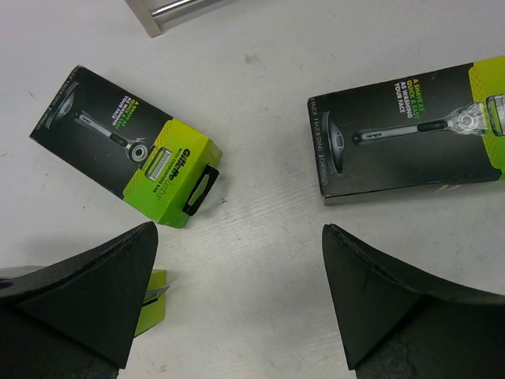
What width must the gripper clear to close on the black-and-lime box at (x=150, y=158)? Report lengths in cm.
9.4
